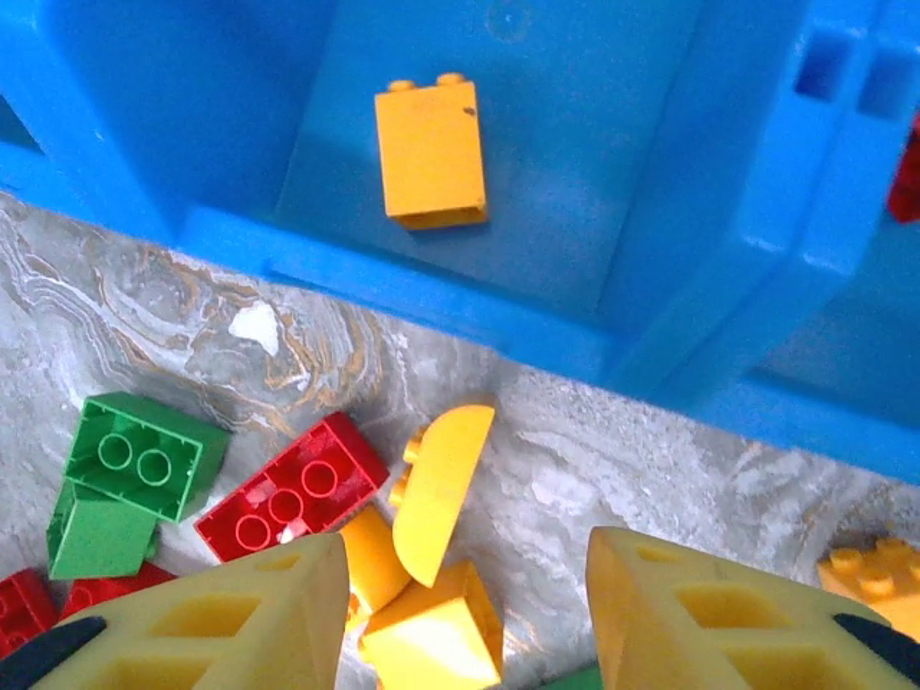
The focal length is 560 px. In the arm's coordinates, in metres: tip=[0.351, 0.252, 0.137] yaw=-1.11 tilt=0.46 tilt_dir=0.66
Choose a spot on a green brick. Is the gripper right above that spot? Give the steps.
Green brick: at (145, 453)
Spot straight below the gripper: (496, 441)
Gap right in the picture ≈ -0.127 m
Gap up in the picture ≈ -0.002 m
Picture right, in the arm's axes = (cos(yaw), sin(yaw)) = (cos(-1.11), sin(-1.11)) = (0.445, -0.896)
Picture up, in the arm's axes = (-sin(yaw), cos(yaw)) = (0.896, 0.445)
Move = gap right * picture right + gap up * picture up = -0.127 * (0.445, -0.896) + (-0.002) * (0.896, 0.445) = (-0.058, 0.113) m
New position = tip + move = (0.351, 0.252) + (-0.058, 0.113) = (0.293, 0.365) m
Distance to move = sqrt((-0.058)^2 + 0.113^2) = 0.127 m
Lined up (within 0.02 m)? 0.127 >= 0.02, so no
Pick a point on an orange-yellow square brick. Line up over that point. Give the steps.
Orange-yellow square brick: at (426, 125)
Spot straight below the gripper: (496, 441)
Gap right in the picture ≈ -0.020 m
Gap up in the picture ≈ 0.105 m
Picture right, in the arm's axes = (cos(yaw), sin(yaw)) = (cos(-1.11), sin(-1.11)) = (0.445, -0.896)
Picture up, in the arm's axes = (-sin(yaw), cos(yaw)) = (0.896, 0.445)
Move = gap right * picture right + gap up * picture up = -0.020 * (0.445, -0.896) + 0.105 * (0.896, 0.445) = (0.085, 0.065) m
New position = tip + move = (0.351, 0.252) + (0.085, 0.065) = (0.436, 0.317) m
Distance to move = sqrt(0.085^2 + 0.065^2) = 0.107 m
Lined up before the move (within 0.02 m)? 0.107 >= 0.02, so no
